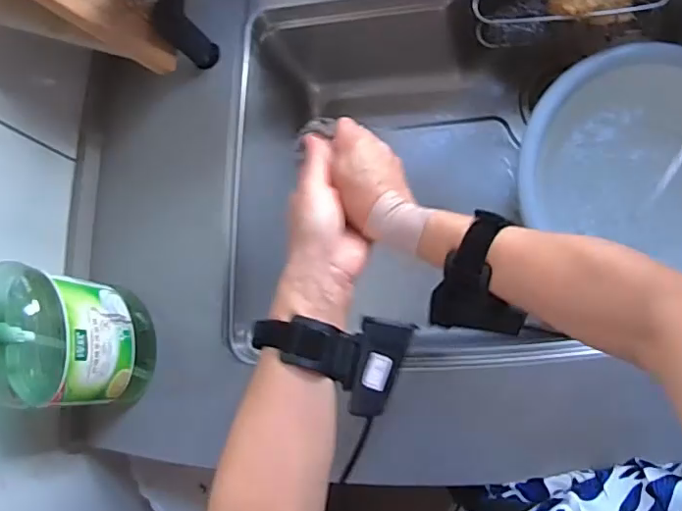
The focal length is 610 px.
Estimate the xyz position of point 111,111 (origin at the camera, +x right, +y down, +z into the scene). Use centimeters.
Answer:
(-26.7, -15.3, 64.6)

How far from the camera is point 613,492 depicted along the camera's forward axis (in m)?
0.31

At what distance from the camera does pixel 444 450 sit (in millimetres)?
542

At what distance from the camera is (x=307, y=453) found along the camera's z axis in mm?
401

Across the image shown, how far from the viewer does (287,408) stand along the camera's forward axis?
0.40 meters

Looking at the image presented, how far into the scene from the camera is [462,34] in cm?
68.7

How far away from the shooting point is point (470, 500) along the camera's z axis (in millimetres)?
507

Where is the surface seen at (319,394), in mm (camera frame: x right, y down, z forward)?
(-16, 99, 419)

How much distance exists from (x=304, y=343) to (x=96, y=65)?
441 mm

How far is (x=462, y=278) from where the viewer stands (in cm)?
42.9

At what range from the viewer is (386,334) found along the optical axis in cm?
43.6

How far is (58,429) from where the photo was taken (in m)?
0.59

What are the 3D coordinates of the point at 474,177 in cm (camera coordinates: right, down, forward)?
(17.3, -9.9, 76.7)
